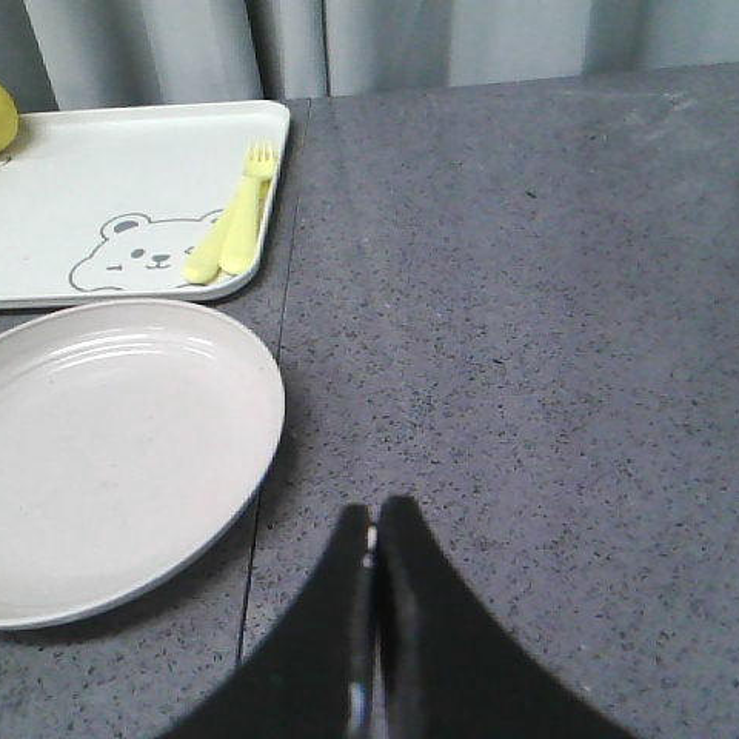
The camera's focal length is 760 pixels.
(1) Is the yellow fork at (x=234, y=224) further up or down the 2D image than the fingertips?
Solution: up
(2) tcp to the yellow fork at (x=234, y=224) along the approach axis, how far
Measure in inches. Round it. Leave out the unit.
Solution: 16
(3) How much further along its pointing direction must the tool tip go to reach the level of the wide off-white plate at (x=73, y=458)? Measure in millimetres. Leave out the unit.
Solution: 241
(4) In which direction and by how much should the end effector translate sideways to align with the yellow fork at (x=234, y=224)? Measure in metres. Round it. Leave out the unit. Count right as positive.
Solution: -0.10
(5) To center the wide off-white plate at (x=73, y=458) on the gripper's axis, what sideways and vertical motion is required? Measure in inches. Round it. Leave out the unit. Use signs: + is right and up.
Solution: -6, -4
